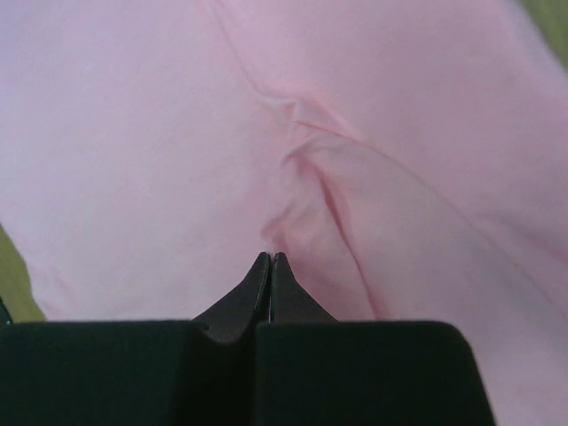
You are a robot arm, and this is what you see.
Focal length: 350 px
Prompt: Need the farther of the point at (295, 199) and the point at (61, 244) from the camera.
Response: point at (61, 244)

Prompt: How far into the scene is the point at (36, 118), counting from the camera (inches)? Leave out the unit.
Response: 9.2

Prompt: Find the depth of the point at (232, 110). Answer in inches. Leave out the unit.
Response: 6.9

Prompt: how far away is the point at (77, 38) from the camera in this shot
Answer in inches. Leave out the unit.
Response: 8.1

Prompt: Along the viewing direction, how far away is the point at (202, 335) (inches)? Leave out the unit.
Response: 1.6

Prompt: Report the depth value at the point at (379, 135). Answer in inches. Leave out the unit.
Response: 5.9

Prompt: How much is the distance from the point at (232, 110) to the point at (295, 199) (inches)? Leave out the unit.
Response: 2.2

